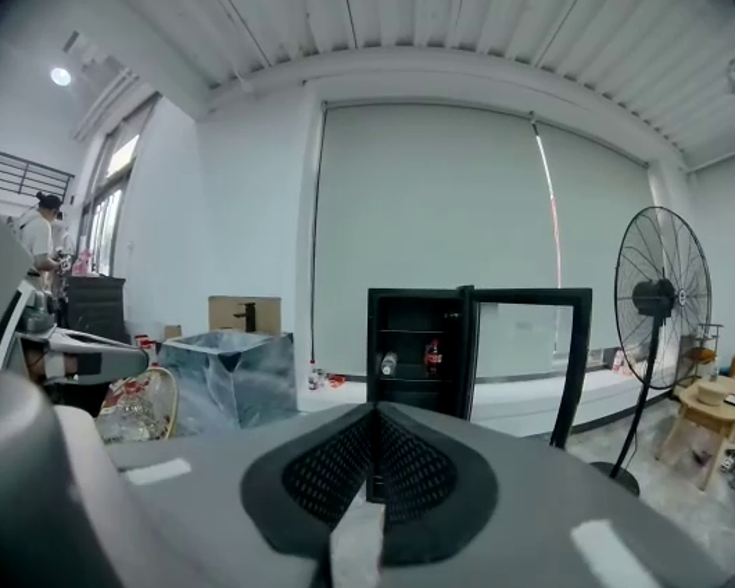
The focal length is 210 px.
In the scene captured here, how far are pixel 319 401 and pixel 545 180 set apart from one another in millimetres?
2395

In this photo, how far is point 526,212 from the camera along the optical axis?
1290 millimetres

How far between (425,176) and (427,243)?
504mm

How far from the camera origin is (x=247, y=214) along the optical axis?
4.337ft

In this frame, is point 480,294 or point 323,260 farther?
point 323,260

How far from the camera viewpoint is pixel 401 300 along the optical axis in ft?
2.794

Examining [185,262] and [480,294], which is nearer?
[480,294]

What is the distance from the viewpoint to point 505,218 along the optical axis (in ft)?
4.304

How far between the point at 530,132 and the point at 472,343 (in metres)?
1.985

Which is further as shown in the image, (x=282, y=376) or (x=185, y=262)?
(x=185, y=262)

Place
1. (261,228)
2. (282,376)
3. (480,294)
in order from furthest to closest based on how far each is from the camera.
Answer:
(261,228) → (282,376) → (480,294)

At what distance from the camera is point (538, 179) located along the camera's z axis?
126.9 cm

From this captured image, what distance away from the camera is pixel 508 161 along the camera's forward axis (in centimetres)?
130.1

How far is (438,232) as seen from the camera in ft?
4.505

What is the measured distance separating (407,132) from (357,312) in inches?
56.81

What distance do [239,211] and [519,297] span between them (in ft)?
5.553

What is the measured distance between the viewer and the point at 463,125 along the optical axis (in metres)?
1.341

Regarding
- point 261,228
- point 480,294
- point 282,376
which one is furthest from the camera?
point 261,228

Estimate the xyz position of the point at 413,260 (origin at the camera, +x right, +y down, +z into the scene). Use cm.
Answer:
(31.5, -23.3, 139.7)

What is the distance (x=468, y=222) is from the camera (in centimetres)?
134.7

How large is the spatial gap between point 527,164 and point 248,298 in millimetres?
2338

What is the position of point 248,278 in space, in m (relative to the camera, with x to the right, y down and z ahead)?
(-0.798, -0.110, 1.317)

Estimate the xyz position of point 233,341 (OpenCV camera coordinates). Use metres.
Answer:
(-0.822, 0.287, 1.155)
